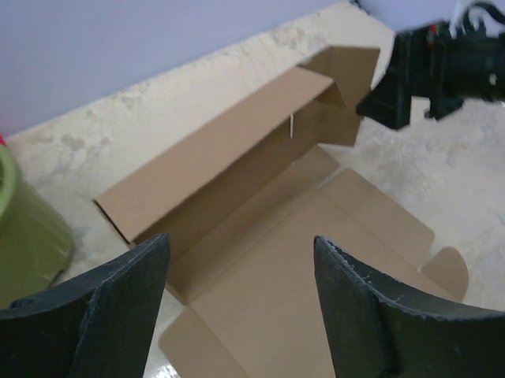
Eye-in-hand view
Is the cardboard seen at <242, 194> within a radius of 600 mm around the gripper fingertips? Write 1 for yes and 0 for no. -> 1
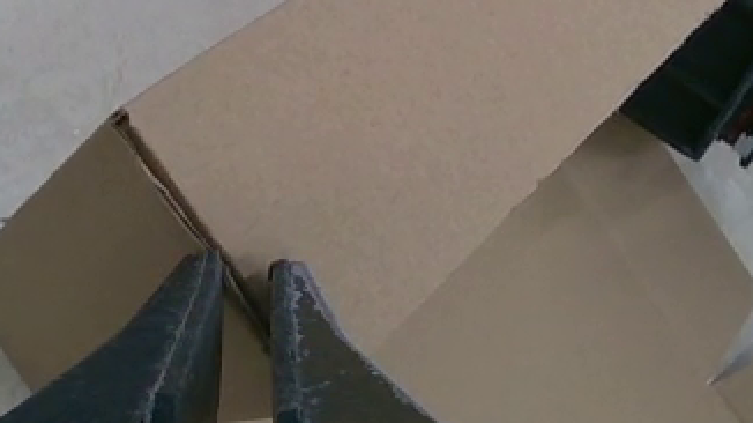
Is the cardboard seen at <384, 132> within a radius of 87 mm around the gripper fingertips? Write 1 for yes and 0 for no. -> 1
